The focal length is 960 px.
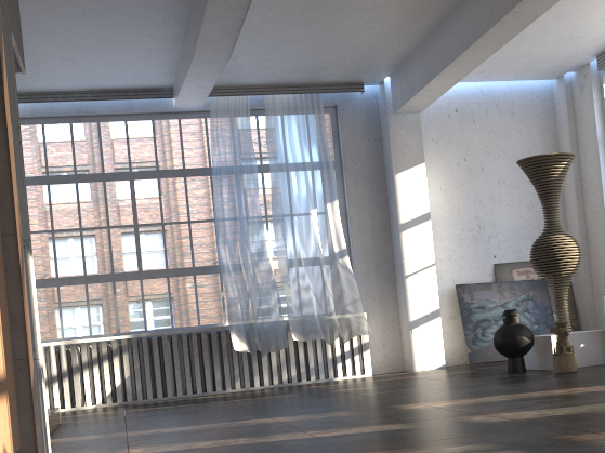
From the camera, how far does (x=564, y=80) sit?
13.7 metres

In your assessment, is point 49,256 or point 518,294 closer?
point 49,256

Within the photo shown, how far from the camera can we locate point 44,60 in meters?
11.1

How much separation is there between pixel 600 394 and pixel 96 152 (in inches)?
315

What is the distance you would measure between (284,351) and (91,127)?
380cm

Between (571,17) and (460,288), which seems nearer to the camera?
(571,17)

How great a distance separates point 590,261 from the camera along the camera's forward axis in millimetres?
13381

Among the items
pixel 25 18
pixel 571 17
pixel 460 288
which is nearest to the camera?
pixel 25 18

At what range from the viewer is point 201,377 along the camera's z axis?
12.3 meters

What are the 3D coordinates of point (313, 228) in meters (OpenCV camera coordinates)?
(0.15, 0.03, 12.75)

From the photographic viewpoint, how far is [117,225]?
41.4ft

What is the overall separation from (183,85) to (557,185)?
14.4 ft

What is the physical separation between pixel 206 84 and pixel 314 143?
218 cm

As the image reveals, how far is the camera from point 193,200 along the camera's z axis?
1282 centimetres

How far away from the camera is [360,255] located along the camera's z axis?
1318cm

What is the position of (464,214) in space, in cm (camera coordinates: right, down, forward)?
(230, -17, 1354)

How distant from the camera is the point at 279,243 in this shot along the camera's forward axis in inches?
499

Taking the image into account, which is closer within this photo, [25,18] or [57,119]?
[25,18]

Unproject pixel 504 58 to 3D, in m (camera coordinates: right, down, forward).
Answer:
(2.64, -2.18, 12.60)

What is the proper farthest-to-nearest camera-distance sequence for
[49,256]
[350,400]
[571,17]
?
1. [49,256]
2. [571,17]
3. [350,400]

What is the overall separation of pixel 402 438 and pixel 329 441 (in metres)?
0.46

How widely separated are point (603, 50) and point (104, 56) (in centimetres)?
632

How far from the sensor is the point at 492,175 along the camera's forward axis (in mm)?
13696
